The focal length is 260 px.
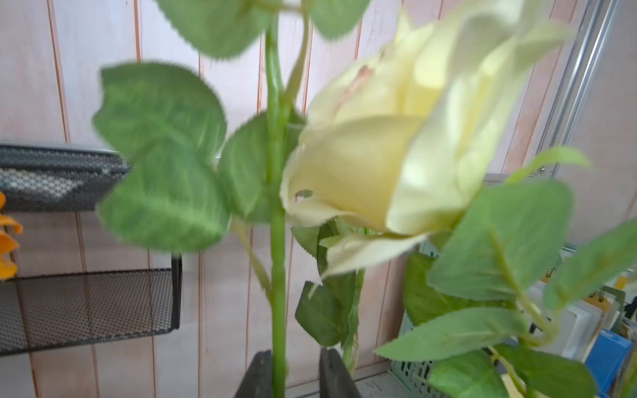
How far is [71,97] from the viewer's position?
26.3 cm

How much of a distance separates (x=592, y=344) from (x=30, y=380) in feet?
2.23

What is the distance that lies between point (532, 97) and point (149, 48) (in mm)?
676

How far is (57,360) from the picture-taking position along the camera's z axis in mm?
305

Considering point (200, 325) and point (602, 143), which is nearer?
point (200, 325)

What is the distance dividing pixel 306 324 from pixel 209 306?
0.27 m

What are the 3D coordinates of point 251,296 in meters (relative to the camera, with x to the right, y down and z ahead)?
(-0.109, 0.147, 0.407)

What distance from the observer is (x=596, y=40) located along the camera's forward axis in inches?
21.70

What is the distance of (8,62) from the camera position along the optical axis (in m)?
0.24

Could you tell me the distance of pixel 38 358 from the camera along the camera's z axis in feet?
0.97

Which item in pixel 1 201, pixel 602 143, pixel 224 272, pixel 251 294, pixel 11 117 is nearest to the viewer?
pixel 1 201

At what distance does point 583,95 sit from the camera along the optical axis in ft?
1.87

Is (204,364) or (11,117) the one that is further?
(204,364)

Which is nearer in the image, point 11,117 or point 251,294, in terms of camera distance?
point 11,117

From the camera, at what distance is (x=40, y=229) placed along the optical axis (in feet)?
0.90

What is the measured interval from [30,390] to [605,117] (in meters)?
1.01

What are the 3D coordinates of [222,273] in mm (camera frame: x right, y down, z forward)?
(-145, 106, 379)

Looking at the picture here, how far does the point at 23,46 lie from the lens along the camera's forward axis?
0.24 metres

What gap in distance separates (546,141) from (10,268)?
812 millimetres

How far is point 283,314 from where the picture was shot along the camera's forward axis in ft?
0.30

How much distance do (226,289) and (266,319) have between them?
90 millimetres

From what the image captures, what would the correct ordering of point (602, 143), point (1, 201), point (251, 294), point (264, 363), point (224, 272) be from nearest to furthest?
point (264, 363) < point (1, 201) < point (224, 272) < point (251, 294) < point (602, 143)

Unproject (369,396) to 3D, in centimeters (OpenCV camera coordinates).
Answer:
(9.0, 33.4, 46.8)
